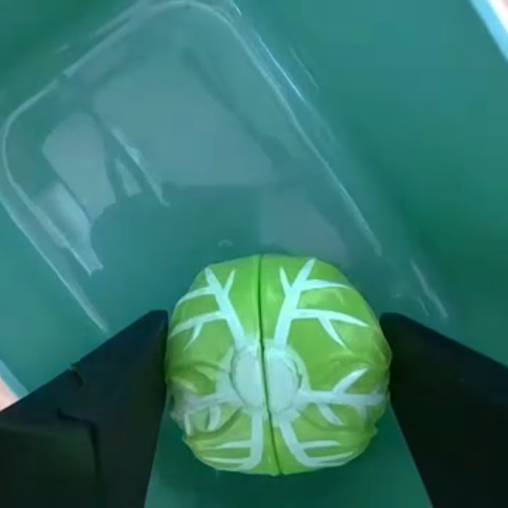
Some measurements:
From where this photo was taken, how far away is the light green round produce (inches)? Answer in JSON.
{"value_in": 3.4}
